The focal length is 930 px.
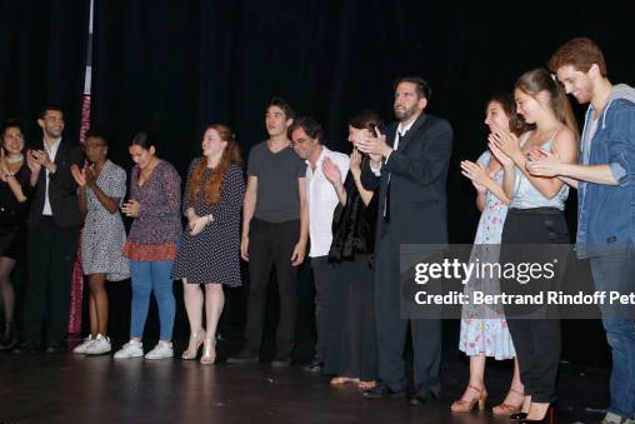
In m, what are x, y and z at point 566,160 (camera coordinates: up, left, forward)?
(0.21, -1.05, 3.88)

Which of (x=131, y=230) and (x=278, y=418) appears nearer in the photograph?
(x=278, y=418)

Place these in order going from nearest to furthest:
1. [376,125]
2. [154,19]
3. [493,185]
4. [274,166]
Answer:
[493,185], [376,125], [274,166], [154,19]

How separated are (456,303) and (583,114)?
172 centimetres

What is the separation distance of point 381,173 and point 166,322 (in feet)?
7.13

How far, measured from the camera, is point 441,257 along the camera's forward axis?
185 inches

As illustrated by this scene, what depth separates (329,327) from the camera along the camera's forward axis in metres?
5.58

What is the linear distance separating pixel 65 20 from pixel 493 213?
460 centimetres

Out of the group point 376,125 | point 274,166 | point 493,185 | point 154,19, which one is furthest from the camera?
point 154,19

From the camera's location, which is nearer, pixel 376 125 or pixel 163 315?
pixel 376 125

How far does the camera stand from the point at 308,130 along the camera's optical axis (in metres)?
5.68

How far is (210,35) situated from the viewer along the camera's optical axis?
7.51 m

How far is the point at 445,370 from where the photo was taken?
582 centimetres

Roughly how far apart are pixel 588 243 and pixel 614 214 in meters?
0.16

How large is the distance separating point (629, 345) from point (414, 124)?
1635 millimetres

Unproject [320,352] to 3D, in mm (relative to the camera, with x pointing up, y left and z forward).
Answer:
(-877, -20, 5844)

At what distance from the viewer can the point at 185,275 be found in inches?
236

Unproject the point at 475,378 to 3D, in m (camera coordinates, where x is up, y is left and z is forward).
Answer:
(-0.81, -0.77, 4.52)

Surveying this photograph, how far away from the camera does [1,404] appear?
457 cm

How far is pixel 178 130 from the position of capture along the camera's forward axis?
769 centimetres

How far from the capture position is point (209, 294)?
6083 millimetres

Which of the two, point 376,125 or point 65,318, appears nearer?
point 376,125

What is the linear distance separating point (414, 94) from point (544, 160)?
121cm
